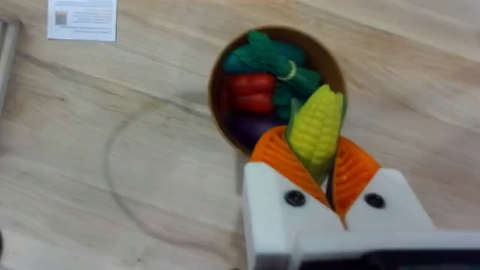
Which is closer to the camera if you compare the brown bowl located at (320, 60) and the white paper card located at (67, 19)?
the brown bowl
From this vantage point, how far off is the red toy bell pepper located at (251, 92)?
339 millimeters
